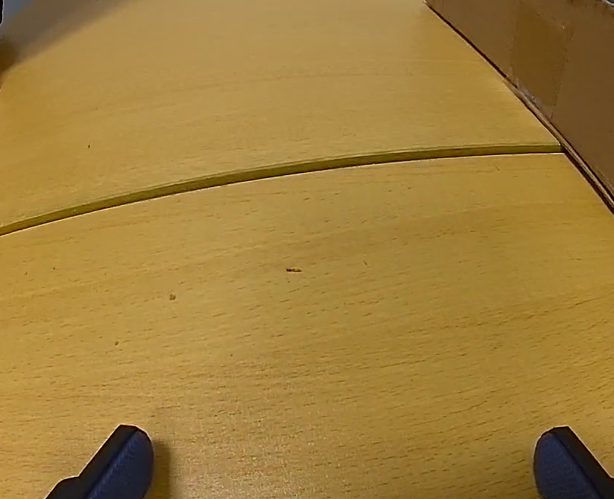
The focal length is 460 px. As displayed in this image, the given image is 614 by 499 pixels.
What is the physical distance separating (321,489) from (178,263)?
0.091 metres

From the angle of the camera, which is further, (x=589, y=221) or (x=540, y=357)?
(x=589, y=221)

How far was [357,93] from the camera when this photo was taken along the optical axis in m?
0.229

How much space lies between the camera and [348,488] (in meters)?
0.104

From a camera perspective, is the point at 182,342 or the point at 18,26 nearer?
the point at 182,342

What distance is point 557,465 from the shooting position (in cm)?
8.6

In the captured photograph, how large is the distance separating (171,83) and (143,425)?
203mm

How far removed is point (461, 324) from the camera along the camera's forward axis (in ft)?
0.440

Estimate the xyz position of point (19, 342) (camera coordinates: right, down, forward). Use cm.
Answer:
(-10.3, 3.0, 14.0)

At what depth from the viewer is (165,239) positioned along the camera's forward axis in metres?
0.167

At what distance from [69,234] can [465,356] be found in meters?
0.158

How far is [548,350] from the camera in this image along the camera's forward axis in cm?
12.5

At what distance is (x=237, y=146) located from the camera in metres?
0.201

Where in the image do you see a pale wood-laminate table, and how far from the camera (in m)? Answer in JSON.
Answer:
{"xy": [276, 96], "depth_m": 0.232}

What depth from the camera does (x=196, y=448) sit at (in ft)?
0.371

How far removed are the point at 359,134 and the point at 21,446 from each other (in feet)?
0.595

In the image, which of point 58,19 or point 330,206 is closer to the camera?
point 330,206

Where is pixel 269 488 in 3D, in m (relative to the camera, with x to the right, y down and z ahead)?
(-0.010, 0.060, 0.105)
